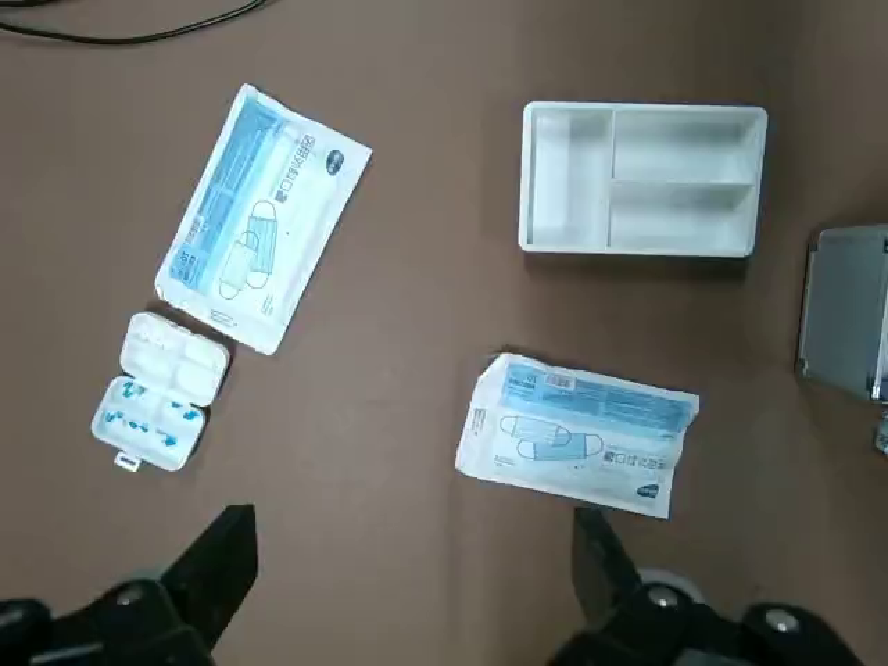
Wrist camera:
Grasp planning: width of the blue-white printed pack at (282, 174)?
Approximately 14.5 cm.

